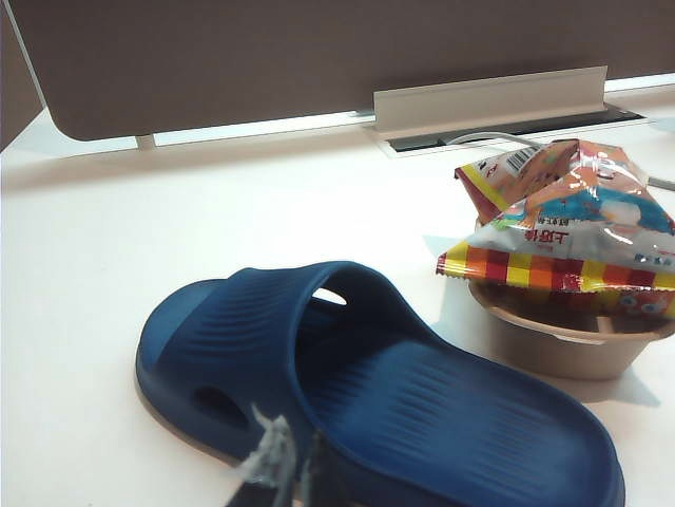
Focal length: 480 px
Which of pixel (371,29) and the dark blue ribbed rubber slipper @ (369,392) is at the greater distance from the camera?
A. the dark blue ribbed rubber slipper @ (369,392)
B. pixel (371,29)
B. pixel (371,29)

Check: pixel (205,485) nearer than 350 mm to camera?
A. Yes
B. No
A. Yes

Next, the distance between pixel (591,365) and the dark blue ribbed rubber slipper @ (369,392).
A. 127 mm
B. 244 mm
A. 127 mm

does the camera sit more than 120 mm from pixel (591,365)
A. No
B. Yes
B. Yes

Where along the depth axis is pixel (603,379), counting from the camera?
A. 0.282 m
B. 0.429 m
A. 0.282 m

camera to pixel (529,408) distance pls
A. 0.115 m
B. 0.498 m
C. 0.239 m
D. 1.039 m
C. 0.239 m

